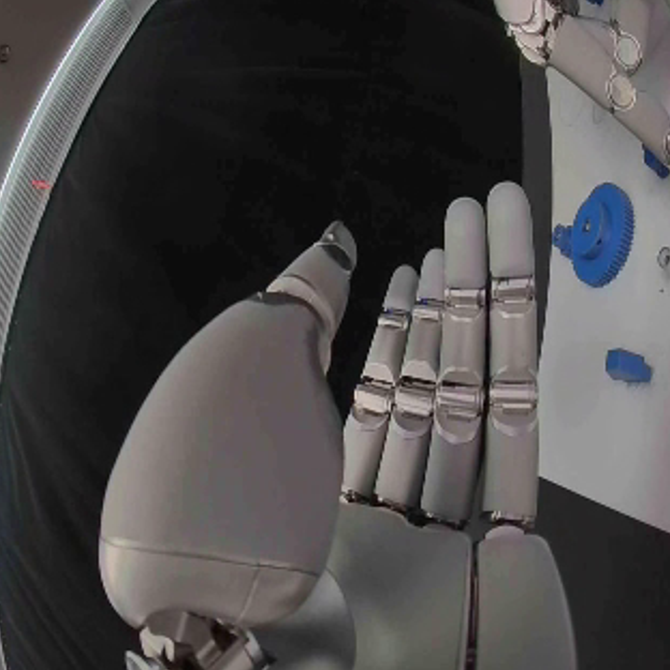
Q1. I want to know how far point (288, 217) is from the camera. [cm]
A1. roughly 61.7 centimetres

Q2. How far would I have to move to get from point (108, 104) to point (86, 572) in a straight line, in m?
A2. roughly 1.311 metres

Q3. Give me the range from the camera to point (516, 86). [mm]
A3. roughly 581 millimetres

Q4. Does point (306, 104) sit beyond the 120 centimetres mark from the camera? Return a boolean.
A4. false

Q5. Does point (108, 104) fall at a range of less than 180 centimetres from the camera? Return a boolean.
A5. true

